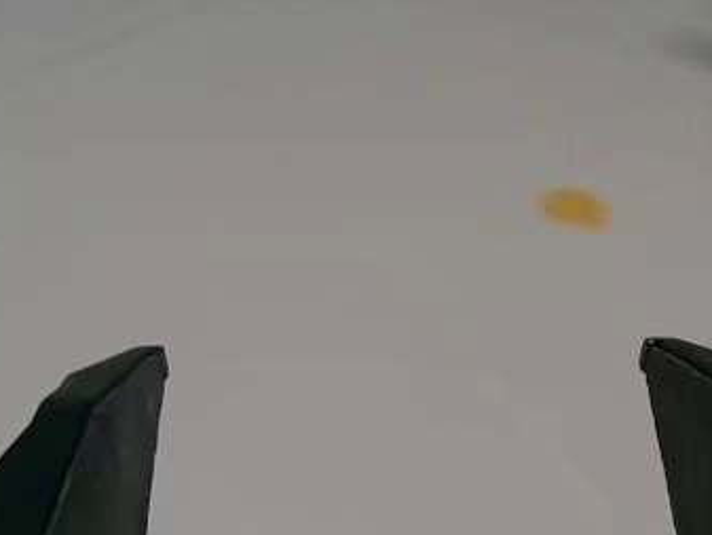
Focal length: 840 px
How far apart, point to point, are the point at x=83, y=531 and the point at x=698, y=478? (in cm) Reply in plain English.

I get 7.9 centimeters.

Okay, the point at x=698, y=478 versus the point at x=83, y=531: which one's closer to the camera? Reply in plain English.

The point at x=83, y=531 is nearer the lens.

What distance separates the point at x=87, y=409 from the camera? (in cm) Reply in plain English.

Depth: 9.3 centimeters.

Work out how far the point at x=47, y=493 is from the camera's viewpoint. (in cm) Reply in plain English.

Depth: 8.1 centimeters.

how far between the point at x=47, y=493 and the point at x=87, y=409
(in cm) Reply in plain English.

roughly 1.4 centimeters

